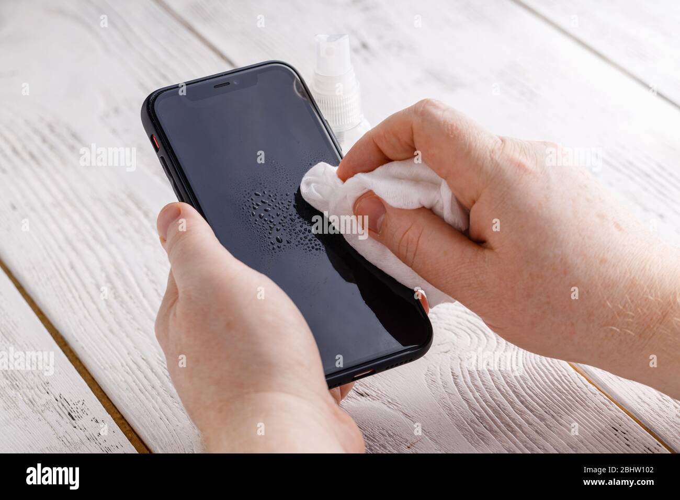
how far the smartphone at x=269, y=213 from the spot at x=98, y=327
Measure in centimeters. Answer in a sentence.
Answer: The 3D distance between the smartphone at x=269, y=213 and the spot at x=98, y=327 comes to 8.5 cm.
How far away from the viewer does the black phone case at x=190, y=199 sit? Measure in centimeters. Answer in a sentence.
Answer: The camera is separated from the black phone case at x=190, y=199 by 40.0 cm.
What's the spatial distance between the white tissue at x=395, y=194 and the black phone case at x=190, y=199? Measure in centimeters. Answer in a sentence.
Answer: The 3D distance between the white tissue at x=395, y=194 and the black phone case at x=190, y=199 comes to 8.5 cm.
